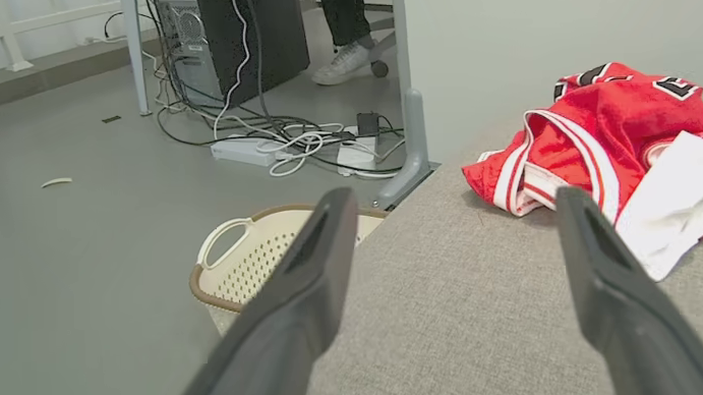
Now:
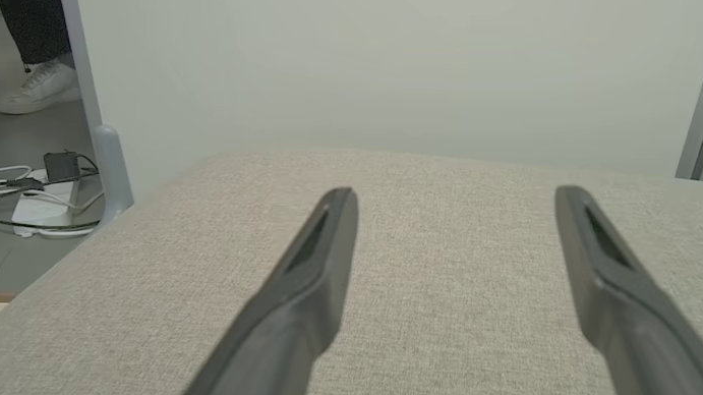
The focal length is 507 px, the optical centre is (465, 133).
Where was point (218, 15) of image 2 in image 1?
out of view
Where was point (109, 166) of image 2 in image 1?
[412, 122]
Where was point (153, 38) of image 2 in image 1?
[456, 14]
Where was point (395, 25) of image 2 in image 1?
out of view
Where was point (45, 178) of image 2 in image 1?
[356, 132]
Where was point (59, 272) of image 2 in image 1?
[444, 176]
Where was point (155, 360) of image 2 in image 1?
[546, 236]
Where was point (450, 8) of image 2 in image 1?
out of view
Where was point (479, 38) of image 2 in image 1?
out of view
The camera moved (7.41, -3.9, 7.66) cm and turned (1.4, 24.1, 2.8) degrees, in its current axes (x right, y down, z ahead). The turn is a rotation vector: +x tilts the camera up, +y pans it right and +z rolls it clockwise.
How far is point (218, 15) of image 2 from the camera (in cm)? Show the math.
In image 1: out of view, so can't triangulate
Depth ~ 74.7 cm
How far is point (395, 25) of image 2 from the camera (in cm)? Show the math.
In image 1: out of view, so can't triangulate
Depth ~ 74.5 cm
